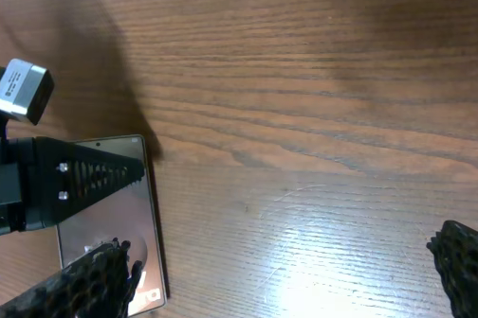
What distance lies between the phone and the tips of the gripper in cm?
About 24.5cm
